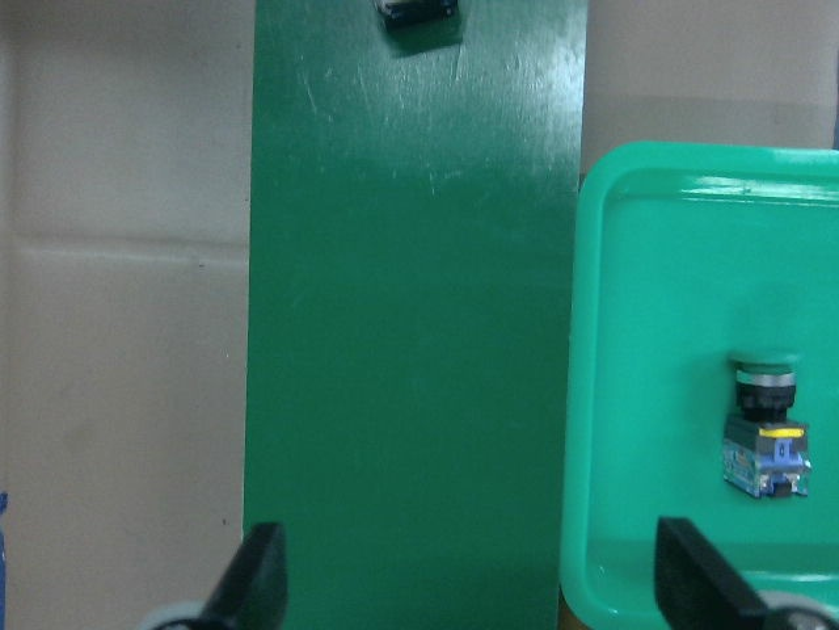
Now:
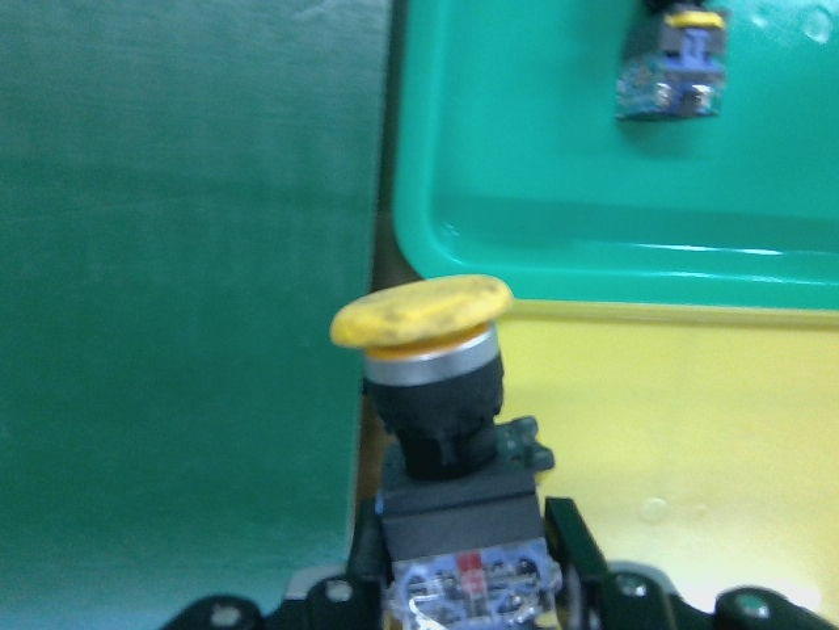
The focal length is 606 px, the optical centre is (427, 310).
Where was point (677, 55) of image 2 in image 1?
[770, 455]
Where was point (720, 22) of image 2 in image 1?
[803, 433]
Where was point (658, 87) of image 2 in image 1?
[757, 478]
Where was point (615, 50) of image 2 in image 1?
[719, 427]
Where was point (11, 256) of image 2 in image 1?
out of view
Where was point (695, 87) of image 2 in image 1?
[786, 476]
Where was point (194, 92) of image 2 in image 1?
[445, 540]
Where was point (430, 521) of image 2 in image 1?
out of view
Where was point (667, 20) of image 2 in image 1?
[762, 433]
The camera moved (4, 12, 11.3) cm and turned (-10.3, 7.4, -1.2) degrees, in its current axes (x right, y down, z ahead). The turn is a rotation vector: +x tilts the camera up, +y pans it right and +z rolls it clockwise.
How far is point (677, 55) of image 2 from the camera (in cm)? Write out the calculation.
Match in image 1: (770, 455)
Lens distortion: small
Without the rotation = (770, 455) rotated by (10.3, -7.4, 1.2) degrees = (664, 344)
Parallax in y = 344 - 55 = 289 px
Pixels from centre = 344 - 310 = 34 px
Depth = (focal length · move down - pixels from centre · move ahead) / parallax = (606 · 12 - 34 · 11.3) / 289 = (7272 - 384.2) / 289 = 6887.8 / 289 = 23.8 cm
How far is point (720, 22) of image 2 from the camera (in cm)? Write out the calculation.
Match in image 1: (803, 433)
Lens distortion: small
Without the rotation = (803, 433) rotated by (10.3, -7.4, 1.2) degrees = (695, 324)
Parallax in y = 324 - 22 = 302 px
Pixels from centre = 324 - 310 = 14 px
Depth = (focal length · move down - pixels from centre · move ahead) / parallax = (606 · 12 - 14 · 11.3) / 302 = (7272 - 158.2) / 302 = 7113.8 / 302 = 23.6 cm
